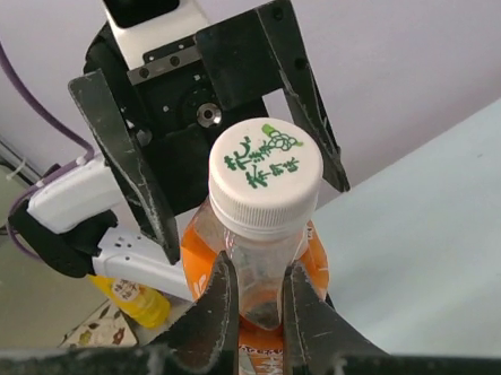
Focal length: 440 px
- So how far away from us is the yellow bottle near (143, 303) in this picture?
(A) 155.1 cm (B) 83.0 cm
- B
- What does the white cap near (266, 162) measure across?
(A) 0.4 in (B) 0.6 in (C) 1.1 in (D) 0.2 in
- C
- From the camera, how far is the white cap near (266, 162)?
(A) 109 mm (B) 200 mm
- A
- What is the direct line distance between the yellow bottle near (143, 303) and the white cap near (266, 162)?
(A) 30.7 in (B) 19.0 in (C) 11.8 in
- A
